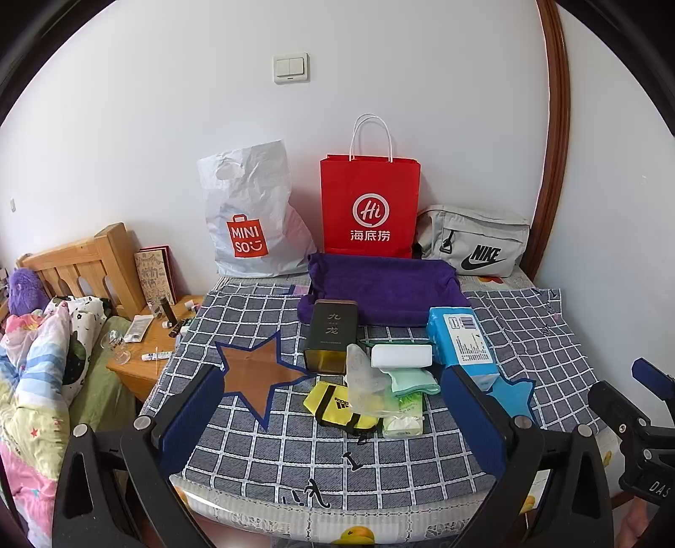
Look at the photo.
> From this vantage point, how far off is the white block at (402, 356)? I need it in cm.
33.6
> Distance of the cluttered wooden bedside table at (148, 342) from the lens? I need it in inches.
26.4
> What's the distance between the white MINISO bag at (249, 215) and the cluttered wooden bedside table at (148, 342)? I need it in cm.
55.4
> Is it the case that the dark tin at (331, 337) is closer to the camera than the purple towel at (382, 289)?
yep
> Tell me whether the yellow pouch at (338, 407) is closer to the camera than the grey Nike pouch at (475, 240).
yep
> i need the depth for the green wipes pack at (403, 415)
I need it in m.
0.310
